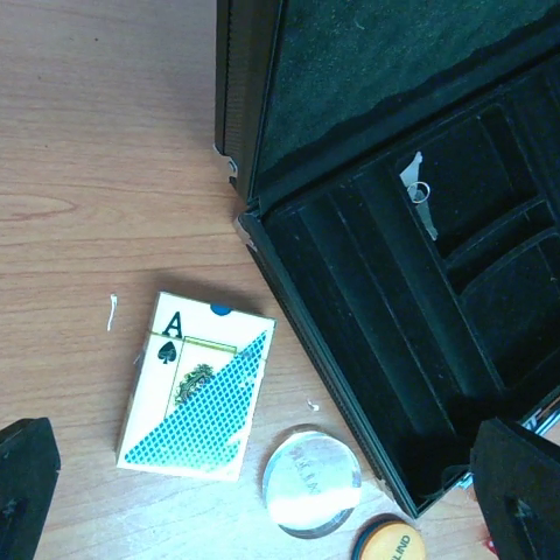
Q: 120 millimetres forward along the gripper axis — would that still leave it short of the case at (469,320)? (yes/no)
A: yes
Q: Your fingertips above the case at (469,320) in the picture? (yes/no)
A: no
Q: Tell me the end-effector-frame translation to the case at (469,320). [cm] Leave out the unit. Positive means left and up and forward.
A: -13.0, -7.1, 18.0
